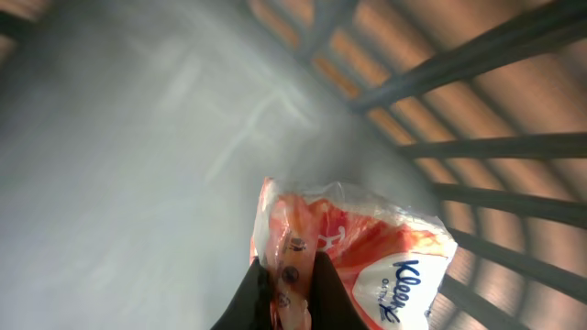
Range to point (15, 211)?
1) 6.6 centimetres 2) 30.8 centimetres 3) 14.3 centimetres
3
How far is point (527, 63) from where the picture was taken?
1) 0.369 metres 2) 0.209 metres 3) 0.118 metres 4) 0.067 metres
4
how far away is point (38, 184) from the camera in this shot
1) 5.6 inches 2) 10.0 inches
1
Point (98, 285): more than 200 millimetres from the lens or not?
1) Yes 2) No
2
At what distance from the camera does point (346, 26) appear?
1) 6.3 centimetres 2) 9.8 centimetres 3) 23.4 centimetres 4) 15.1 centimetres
2
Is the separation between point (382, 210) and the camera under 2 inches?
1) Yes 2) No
2
